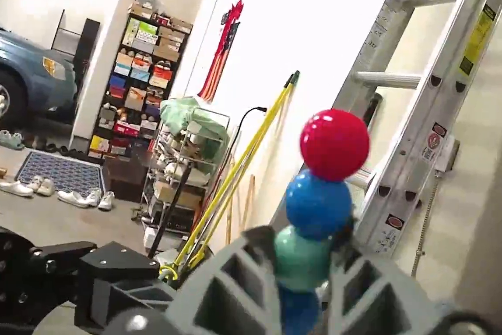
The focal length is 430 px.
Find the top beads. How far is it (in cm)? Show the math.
Position in the image: (335, 148)
Edges: (302, 129), (365, 161)
Span in pixels = sqrt((365 - 302)**2 + (161 - 129)**2) = 71 px
Physical span ~ 1.6 cm
Depth = focal length * physical span / span in pixels = 430 * 1.6 / 71 = 9.7 cm
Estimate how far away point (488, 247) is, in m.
1.203
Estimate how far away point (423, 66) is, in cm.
138.9
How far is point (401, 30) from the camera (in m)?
1.424
